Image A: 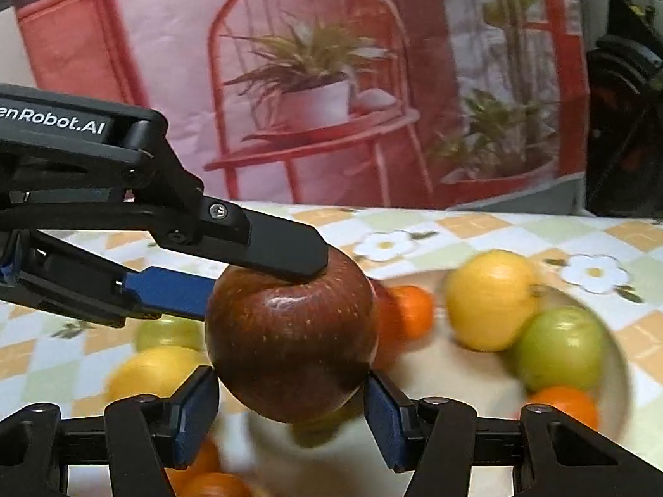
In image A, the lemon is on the right.
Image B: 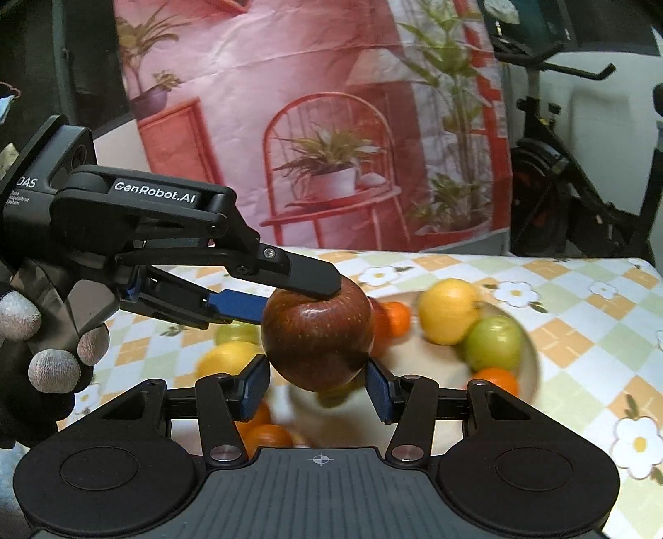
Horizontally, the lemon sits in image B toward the right.
